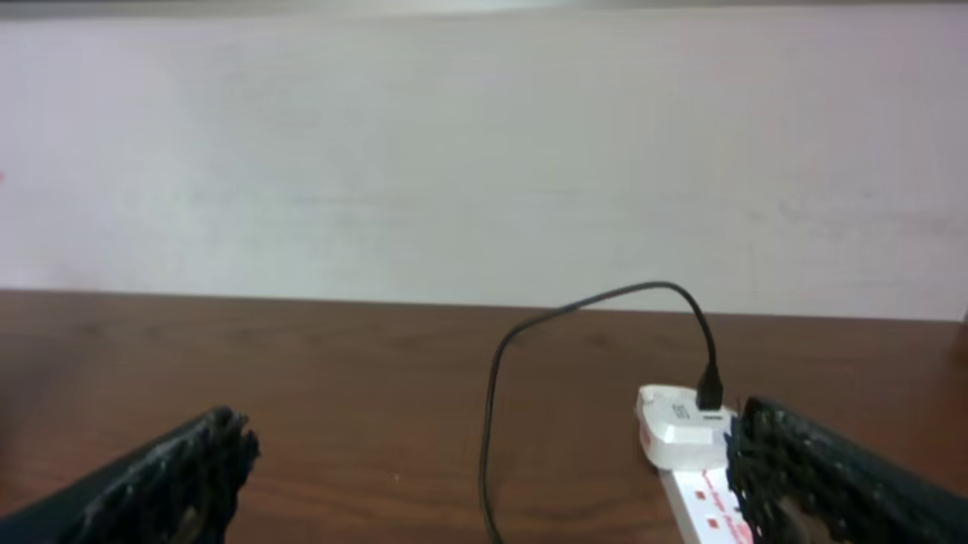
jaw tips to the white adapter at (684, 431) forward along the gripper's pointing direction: 18.9cm
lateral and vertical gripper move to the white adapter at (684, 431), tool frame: Right 14.0cm and down 17.0cm
